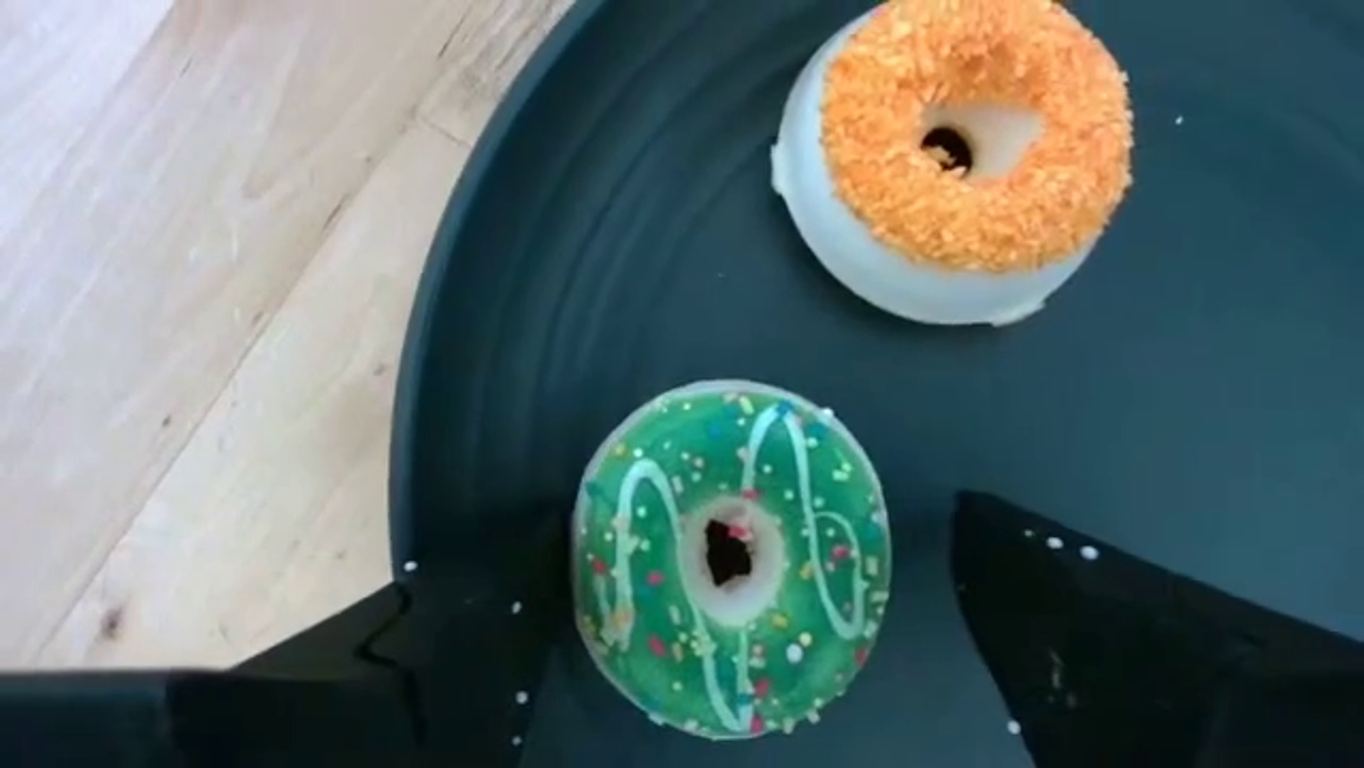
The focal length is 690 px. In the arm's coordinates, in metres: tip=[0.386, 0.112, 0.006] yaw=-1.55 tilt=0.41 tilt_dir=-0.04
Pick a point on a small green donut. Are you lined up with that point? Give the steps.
Small green donut: pixel (727, 560)
Where the gripper would land: (751, 511)
Error right in the image ~ -0.005 m
Error up in the image ~ -0.006 m
Image right, in the arm's axes = (cos(yaw), sin(yaw)) = (cos(-1.55), sin(-1.55)) = (0.021, -1.000)
Image up, in the arm's axes = (-sin(yaw), cos(yaw)) = (1.000, 0.021)
Move = error right * image right + error up * image up = -0.005 * (0.021, -1.000) + (-0.006) * (1.000, 0.021) = (-0.006, 0.005) m
Target = tip + move = (0.386, 0.112) + (-0.006, 0.005) = (0.380, 0.117) m
Length of the move = sqrt((-0.006)**2 + 0.005**2) = 0.008 m
Lined up (within 0.02 m)? 0.008 < 0.02, so yes
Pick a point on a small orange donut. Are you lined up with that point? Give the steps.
Small orange donut: pixel (953, 156)
Where the gripper would land: (751, 511)
Error right in the image ~ 0.029 m
Error up in the image ~ 0.052 m
Image right, in the arm's axes = (cos(yaw), sin(yaw)) = (cos(-1.55), sin(-1.55)) = (0.021, -1.000)
Image up, in the arm's axes = (-sin(yaw), cos(yaw)) = (1.000, 0.021)
Move = error right * image right + error up * image up = 0.029 * (0.021, -1.000) + 0.052 * (1.000, 0.021) = (0.053, -0.028) m
Target = tip + move = (0.386, 0.112) + (0.053, -0.028) = (0.439, 0.084) m
Length of the move = sqrt(0.053**2 + (-0.028)**2) = 0.060 m
Lined up (within 0.02 m)? 0.060 >= 0.02, so no
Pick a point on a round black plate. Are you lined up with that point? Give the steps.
Round black plate: pixel (533, 254)
Where the gripper would land: (751, 511)
Error right in the image ~ -0.032 m
Error up in the image ~ 0.039 m
Image right, in the arm's axes = (cos(yaw), sin(yaw)) = (cos(-1.55), sin(-1.55)) = (0.021, -1.000)
Image up, in the arm's axes = (-sin(yaw), cos(yaw)) = (1.000, 0.021)
Move = error right * image right + error up * image up = -0.032 * (0.021, -1.000) + 0.039 * (1.000, 0.021) = (0.038, 0.033) m
Target = tip + move = (0.386, 0.112) + (0.038, 0.033) = (0.424, 0.145) m
Length of the move = sqrt(0.038**2 + 0.033**2) = 0.050 m
Lined up (within 0.02 m)? 0.050 >= 0.02, so no
